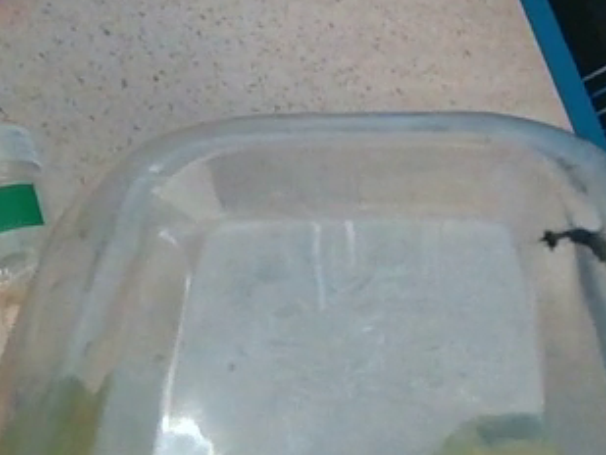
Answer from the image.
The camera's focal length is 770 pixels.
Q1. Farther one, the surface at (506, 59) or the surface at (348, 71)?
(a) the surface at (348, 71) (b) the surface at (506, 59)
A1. (b)

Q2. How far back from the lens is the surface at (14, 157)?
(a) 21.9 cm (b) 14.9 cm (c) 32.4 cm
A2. (c)

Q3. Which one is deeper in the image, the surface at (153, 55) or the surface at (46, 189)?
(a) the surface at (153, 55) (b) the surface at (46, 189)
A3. (a)

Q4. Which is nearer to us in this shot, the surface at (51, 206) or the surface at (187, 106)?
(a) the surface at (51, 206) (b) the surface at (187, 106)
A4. (a)

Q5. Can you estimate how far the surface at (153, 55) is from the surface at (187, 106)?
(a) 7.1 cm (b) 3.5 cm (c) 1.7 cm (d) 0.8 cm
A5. (b)

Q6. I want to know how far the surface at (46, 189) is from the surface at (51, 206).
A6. 0.9 cm

